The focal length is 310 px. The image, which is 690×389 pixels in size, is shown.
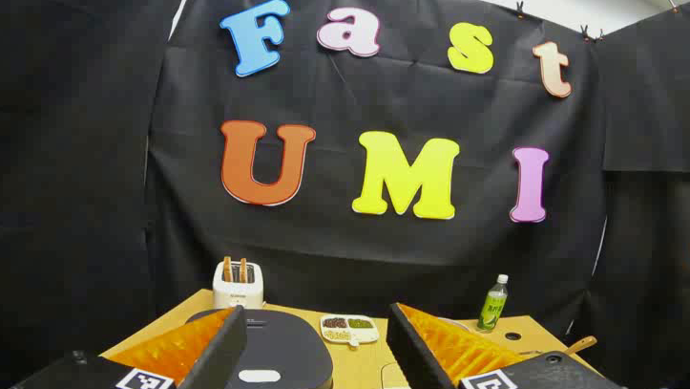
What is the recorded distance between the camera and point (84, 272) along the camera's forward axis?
0.674 meters

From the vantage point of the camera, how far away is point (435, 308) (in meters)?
1.011

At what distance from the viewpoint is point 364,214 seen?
100.0 centimetres

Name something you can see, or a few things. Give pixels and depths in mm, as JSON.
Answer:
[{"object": "white toaster", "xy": [238, 285], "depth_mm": 656}, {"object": "dark rice cooker", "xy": [269, 379], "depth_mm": 295}, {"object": "green bottle", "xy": [493, 303], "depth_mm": 764}]

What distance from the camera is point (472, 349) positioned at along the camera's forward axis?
9.7 centimetres

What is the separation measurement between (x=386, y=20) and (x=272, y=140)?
67.8 cm

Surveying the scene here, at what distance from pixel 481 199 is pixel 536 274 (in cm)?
45.0

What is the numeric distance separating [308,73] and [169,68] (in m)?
0.537

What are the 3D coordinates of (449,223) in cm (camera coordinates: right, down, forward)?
(36.2, 11.5, 100.5)

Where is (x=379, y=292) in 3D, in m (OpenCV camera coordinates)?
(0.121, 0.387, 1.001)

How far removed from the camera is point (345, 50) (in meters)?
0.980

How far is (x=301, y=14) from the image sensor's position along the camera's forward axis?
0.961m

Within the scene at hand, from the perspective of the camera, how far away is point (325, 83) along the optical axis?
98.9 centimetres

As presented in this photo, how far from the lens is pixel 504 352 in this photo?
0.294 ft

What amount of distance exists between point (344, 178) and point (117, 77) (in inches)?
33.94

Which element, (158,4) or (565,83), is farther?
(565,83)
